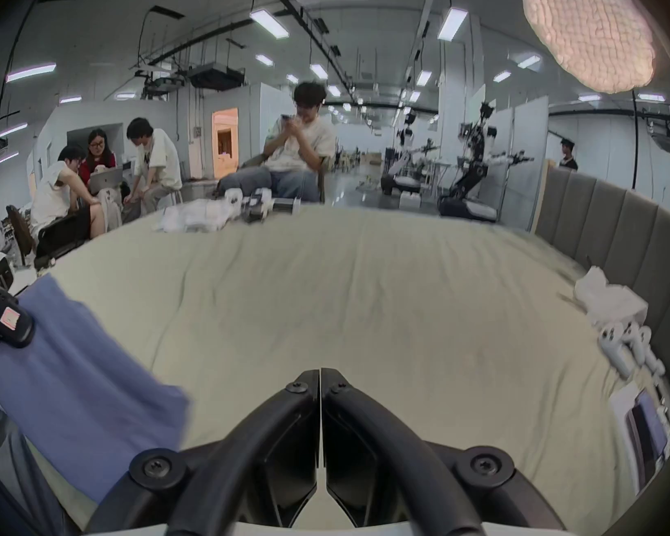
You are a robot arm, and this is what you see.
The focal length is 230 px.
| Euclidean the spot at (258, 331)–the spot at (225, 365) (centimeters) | 7 |
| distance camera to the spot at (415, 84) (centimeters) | 525 |
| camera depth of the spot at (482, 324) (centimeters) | 34 |
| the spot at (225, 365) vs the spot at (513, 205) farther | spot at (513, 205) |
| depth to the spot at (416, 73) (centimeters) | 504 |
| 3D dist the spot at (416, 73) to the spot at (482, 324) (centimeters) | 781 |
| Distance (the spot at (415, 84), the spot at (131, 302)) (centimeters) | 789 |
